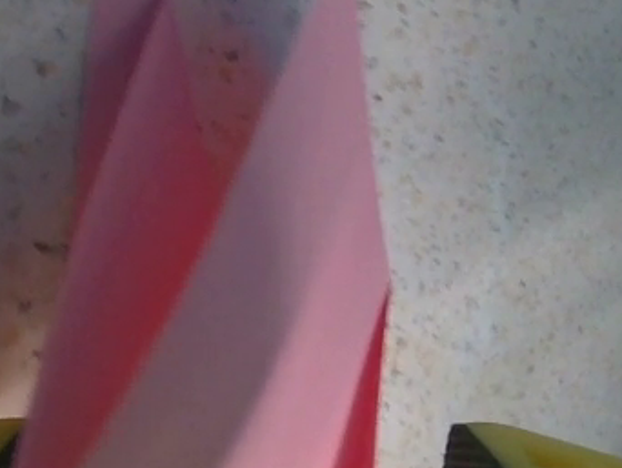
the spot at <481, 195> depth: 211 mm.
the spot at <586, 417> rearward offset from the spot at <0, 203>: 270 mm.
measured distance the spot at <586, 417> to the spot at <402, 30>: 269 mm.
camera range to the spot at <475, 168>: 205 mm.
